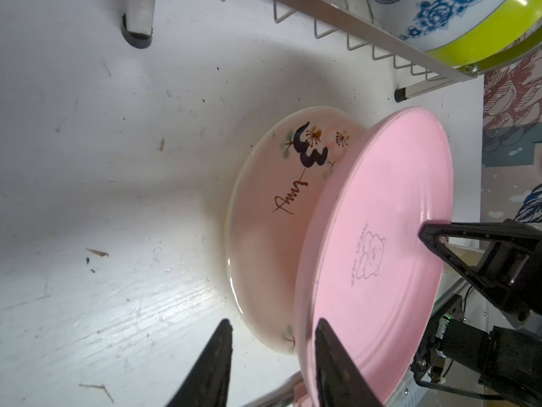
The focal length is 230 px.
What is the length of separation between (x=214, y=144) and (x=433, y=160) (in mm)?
177

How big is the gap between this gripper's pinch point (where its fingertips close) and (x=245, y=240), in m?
0.077

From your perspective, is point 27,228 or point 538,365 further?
point 538,365

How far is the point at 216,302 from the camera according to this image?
18.3 cm

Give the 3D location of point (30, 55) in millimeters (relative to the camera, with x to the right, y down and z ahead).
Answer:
(-122, -70, 115)

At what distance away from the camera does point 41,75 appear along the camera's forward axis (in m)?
0.118

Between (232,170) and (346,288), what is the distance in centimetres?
11.8

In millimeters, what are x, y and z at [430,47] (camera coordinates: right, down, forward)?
(120, -110, 169)

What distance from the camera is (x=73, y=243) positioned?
131 millimetres

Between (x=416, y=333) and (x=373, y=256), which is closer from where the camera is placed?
(x=373, y=256)

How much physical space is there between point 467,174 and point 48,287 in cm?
64.9

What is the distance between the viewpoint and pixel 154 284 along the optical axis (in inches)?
6.16

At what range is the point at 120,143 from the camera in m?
0.139

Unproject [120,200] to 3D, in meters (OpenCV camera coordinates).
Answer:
(-0.093, -0.002, 0.142)

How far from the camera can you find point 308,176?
0.197 metres

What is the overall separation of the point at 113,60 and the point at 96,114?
3.2 centimetres

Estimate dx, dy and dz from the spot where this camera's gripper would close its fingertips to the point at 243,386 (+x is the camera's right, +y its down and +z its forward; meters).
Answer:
(-0.024, 0.100, 0.108)

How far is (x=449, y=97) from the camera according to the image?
401mm

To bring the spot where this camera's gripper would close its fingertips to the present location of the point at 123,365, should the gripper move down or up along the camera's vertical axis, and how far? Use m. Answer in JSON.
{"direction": "down", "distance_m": 0.048}

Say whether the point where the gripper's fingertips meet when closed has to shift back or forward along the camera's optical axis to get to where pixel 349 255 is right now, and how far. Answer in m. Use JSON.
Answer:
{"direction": "forward", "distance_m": 0.065}

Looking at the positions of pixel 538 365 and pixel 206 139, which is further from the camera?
pixel 538 365

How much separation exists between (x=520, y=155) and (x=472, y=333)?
417 millimetres

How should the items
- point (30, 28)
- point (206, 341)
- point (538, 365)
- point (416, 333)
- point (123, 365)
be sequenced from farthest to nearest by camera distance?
1. point (538, 365)
2. point (416, 333)
3. point (206, 341)
4. point (123, 365)
5. point (30, 28)

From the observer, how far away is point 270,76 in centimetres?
19.3

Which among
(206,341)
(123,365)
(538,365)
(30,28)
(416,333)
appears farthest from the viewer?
(538,365)

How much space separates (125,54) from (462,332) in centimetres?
55.9

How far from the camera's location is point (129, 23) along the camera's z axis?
0.127 m
